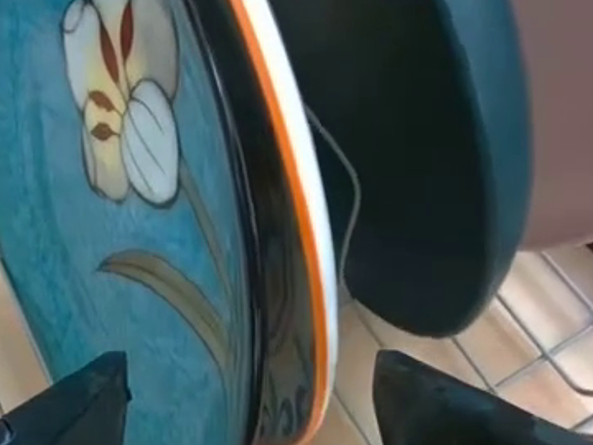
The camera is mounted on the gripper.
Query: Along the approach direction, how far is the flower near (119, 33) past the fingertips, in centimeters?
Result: about 6.4 cm
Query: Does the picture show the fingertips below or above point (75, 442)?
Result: above
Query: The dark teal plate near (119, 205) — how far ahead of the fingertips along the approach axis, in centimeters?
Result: about 7.4 cm
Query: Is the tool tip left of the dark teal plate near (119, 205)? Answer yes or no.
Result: no
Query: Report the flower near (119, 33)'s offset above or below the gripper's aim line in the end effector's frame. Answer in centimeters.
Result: up 6.8 cm
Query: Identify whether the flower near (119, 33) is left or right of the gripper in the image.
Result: left
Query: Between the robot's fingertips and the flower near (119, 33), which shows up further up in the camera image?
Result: the flower near (119, 33)
